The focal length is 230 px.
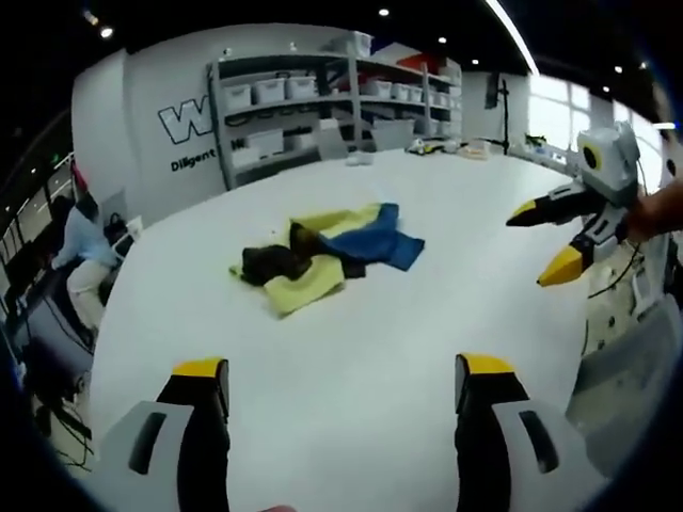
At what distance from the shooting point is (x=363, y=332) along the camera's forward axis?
0.253m

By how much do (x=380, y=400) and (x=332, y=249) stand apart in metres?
0.220

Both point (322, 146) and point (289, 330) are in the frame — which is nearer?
point (289, 330)

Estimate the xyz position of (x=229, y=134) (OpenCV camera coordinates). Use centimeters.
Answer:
(-130.4, -135.3, 204.5)

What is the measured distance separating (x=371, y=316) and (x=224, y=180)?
2.574m

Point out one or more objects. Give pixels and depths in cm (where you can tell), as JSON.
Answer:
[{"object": "person", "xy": [80, 240]}, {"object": "crumpled garment", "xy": [326, 251], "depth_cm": 34.2}, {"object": "white table", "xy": [352, 352], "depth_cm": 23.0}]

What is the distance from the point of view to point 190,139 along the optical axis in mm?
1775

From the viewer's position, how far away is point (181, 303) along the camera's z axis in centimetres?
30.9

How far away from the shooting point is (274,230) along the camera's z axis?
1.620ft

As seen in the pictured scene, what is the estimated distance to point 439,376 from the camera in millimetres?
192

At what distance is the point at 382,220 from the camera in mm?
418

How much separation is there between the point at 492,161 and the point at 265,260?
1.408 metres

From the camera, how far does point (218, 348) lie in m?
0.238

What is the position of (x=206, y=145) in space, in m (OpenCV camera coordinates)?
(-1.528, -1.202, 1.926)

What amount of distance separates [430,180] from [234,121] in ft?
7.773

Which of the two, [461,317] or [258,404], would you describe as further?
[461,317]

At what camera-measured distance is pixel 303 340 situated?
0.249m

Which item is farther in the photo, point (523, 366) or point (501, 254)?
point (501, 254)
